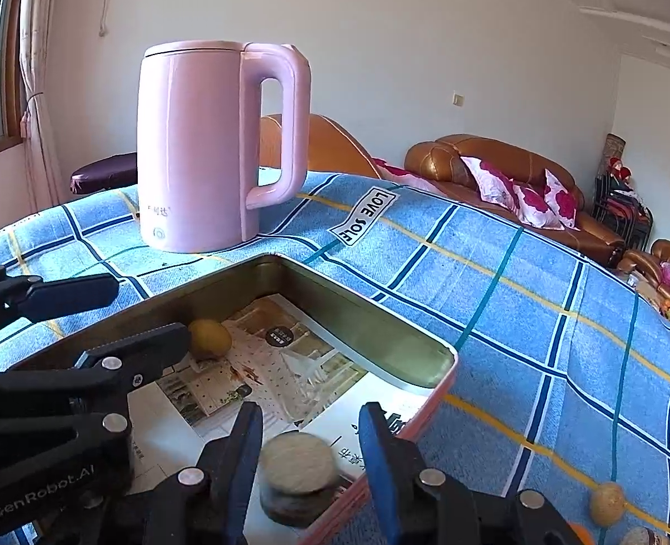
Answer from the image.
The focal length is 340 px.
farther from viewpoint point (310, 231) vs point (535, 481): point (310, 231)
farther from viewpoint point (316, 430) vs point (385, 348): point (385, 348)
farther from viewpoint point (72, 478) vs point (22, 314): point (22, 314)
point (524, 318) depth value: 270 millimeters
